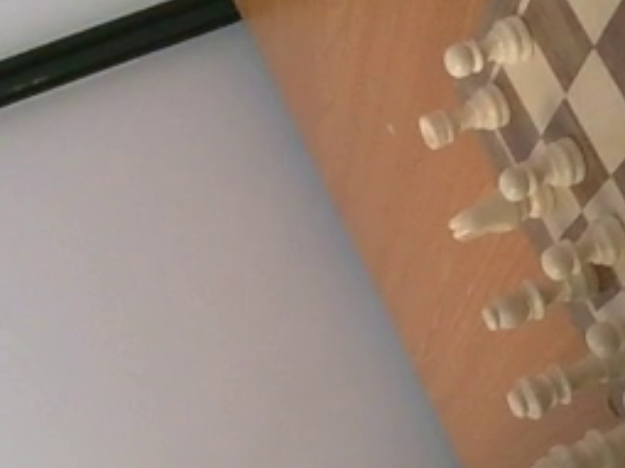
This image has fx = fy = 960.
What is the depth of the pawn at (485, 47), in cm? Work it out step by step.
Physical size ≈ 2.9 cm
Edge pixels: (445, 61), (529, 33)
Size in the image = √((529 - 445)² + (61 - 33)²) = 89 px
Distance = focal length × physical size / size in the image = 960 × 2.9 / 89 = 31.3 cm
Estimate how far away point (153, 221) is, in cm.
85.0
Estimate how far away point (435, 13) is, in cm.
44.9
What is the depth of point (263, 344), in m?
0.82
